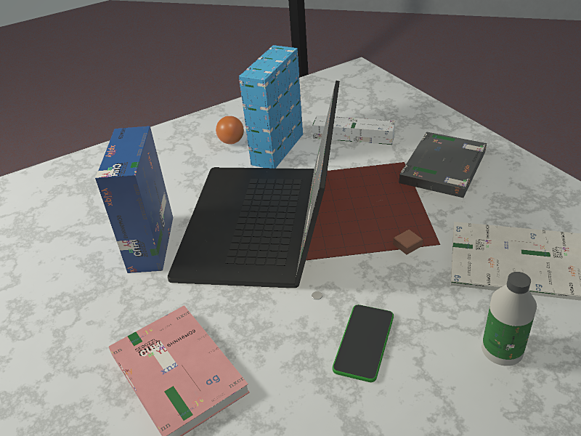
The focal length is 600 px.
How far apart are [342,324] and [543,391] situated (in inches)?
12.25

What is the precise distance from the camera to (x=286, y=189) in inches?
49.06

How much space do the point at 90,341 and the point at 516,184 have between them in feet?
2.872

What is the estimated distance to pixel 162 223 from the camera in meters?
1.123

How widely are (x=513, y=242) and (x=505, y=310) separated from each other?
28.6 cm

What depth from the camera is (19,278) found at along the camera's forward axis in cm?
111.2

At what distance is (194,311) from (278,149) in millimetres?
459

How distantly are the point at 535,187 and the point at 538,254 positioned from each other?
0.218 metres

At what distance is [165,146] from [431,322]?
79.0 cm

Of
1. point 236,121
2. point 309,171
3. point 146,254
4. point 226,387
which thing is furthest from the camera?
point 236,121

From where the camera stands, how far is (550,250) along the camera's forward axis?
3.462 ft

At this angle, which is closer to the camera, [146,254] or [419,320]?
[419,320]

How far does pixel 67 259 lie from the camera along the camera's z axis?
1.143 meters

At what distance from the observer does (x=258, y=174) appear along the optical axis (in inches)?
51.11

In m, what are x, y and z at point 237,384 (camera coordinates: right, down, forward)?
(-0.078, 0.244, 0.870)

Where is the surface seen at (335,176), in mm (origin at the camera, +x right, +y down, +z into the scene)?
(97, -91, 1292)

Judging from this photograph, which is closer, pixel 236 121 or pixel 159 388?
pixel 159 388

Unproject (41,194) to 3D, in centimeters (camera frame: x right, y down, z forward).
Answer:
(-55.3, -5.2, 132.0)

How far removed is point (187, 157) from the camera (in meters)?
1.394

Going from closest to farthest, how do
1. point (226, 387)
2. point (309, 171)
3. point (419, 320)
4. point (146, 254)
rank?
point (226, 387), point (419, 320), point (146, 254), point (309, 171)

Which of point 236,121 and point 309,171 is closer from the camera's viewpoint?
point 309,171

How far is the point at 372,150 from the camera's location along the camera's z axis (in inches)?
53.66

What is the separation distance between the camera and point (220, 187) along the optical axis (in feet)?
4.161
